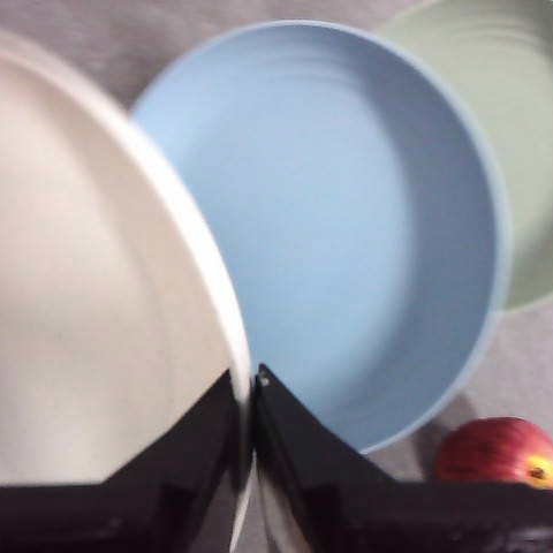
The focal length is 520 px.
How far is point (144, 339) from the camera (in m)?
0.153
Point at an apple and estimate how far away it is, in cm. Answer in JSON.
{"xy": [504, 448], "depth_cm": 33.8}
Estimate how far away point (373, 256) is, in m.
0.236
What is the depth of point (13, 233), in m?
0.163
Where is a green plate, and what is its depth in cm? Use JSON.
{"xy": [523, 62], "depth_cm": 30.5}
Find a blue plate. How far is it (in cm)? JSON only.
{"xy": [339, 177], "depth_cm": 23.8}
